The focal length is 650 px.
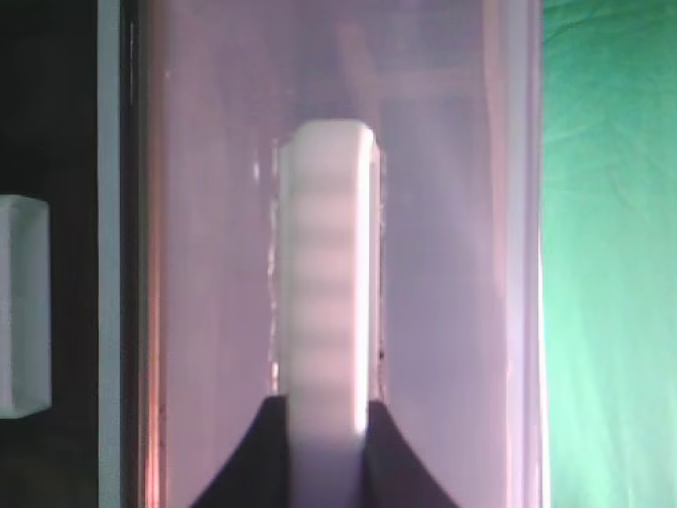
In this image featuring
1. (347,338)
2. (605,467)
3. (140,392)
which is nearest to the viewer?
(347,338)

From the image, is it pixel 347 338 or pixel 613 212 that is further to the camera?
pixel 613 212

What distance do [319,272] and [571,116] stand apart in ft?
1.307

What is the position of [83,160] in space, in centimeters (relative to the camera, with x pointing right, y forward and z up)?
(-11.6, 29.7, 4.3)

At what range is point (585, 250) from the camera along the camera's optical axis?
1.446 feet

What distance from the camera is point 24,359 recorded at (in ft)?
0.945

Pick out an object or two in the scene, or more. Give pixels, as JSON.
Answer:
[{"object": "drawer", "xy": [337, 115]}]

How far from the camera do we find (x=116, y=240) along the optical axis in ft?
0.950

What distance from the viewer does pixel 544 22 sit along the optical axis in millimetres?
458

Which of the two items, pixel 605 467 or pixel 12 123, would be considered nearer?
pixel 12 123

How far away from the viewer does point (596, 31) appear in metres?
0.452

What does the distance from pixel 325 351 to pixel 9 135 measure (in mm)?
256

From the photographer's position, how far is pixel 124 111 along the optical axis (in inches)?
11.49

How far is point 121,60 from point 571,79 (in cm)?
30.4

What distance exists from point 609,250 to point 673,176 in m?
0.061

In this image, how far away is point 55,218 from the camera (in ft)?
0.973

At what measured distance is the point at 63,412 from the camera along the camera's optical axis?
29.2 cm

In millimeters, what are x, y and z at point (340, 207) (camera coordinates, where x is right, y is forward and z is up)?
(0, 100, 7)
